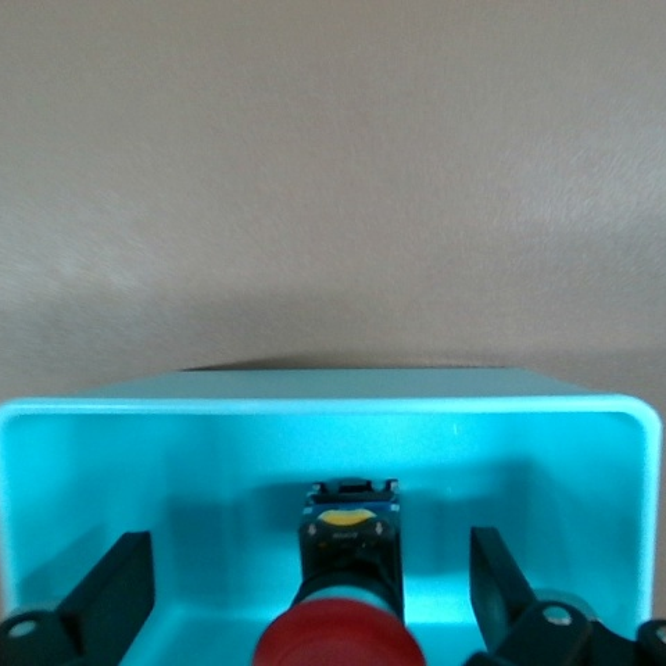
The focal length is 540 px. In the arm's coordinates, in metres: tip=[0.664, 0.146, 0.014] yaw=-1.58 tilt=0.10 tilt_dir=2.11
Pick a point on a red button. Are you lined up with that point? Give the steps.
Red button: pixel (337, 641)
Going straight down, the gripper lands at: (314, 542)
Gap right in the picture ≈ 0.012 m
Gap up in the picture ≈ 0.006 m, ignoring height (the point only appears below the landing spot because of the viewpoint)
Picture right, in the arm's axes = (cos(yaw), sin(yaw)) = (cos(-1.58), sin(-1.58)) = (-0.009, -1.000)
Picture up, in the arm's axes = (-sin(yaw), cos(yaw)) = (1.000, -0.009)
Move = gap right × picture right + gap up × picture up = 0.012 × (-0.009, -1.000) + 0.006 × (1.000, -0.009) = (0.006, -0.012) m
Target = tip + move = (0.664, 0.146) + (0.006, -0.012) = (0.670, 0.134) m
Length of the move = √(0.006² + (-0.012)²) = 0.013 m
Lined up (within 0.02 m)? 0.013 < 0.02, so yes
